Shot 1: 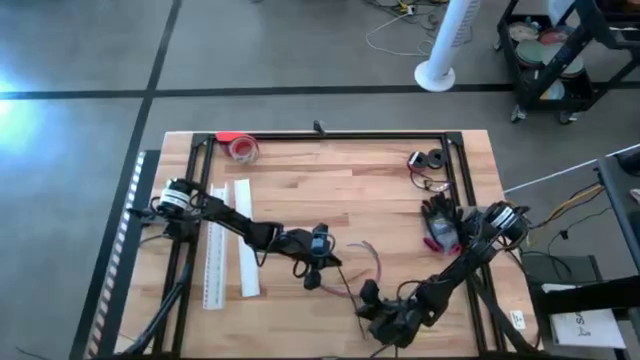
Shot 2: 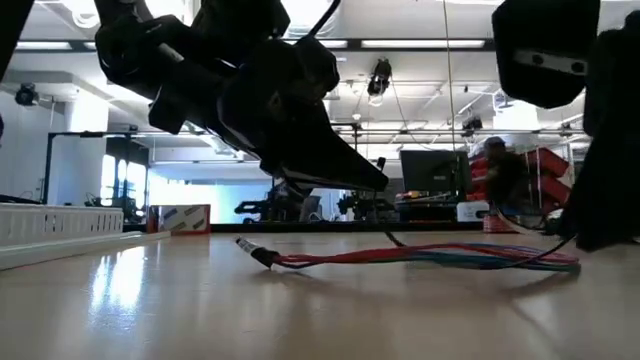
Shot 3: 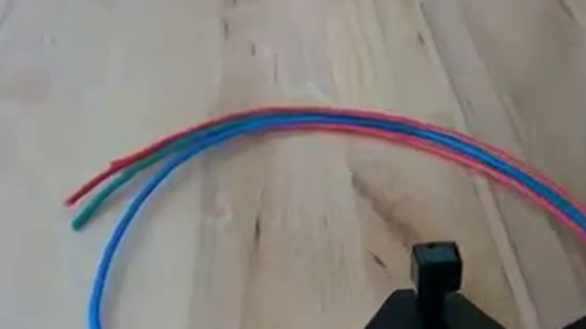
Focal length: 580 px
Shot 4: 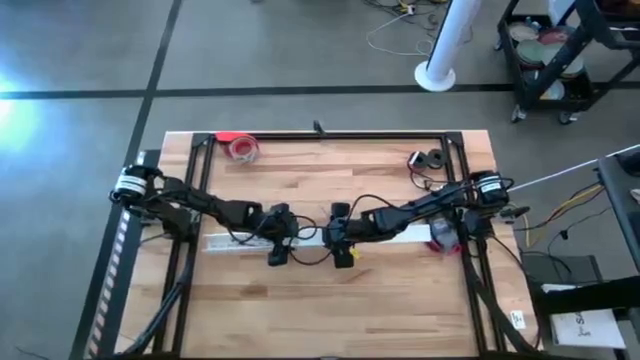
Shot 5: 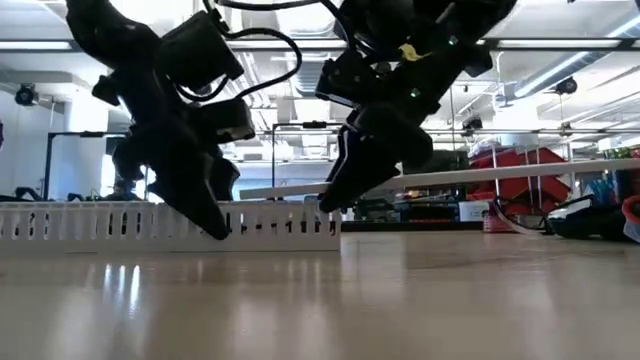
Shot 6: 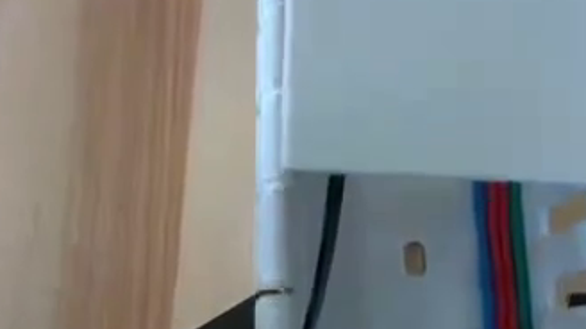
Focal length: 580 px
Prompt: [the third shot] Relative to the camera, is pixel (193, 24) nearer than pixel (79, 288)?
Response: nope

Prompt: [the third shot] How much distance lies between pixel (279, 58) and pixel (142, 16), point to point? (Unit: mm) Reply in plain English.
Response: About 68 mm apart.

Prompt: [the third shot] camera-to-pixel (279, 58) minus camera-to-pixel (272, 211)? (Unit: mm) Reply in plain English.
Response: Pixel (279, 58) is farther by 66 mm.

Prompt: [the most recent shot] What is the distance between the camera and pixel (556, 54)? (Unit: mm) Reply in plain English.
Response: I'd estimate 77 mm.

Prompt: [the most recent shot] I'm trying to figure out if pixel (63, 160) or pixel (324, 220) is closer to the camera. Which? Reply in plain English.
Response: Should be pixel (324, 220).

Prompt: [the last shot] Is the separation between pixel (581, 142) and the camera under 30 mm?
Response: nope

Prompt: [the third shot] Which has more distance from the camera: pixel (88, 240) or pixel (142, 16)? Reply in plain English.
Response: Pixel (142, 16) sits farther back.

